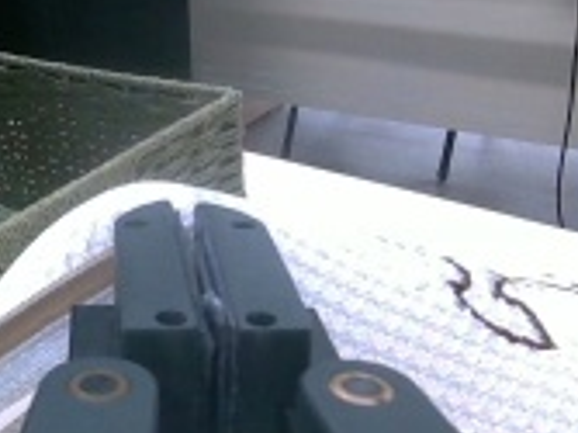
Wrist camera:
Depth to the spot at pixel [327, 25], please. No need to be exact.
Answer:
It's 168cm away.
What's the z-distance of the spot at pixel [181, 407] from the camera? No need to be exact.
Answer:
The camera is 8cm from the spot at pixel [181, 407].
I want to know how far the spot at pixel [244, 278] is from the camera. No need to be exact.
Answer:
Somewhere near 9cm.
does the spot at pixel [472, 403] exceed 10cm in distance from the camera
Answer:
yes
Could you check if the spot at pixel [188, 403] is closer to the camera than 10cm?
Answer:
yes
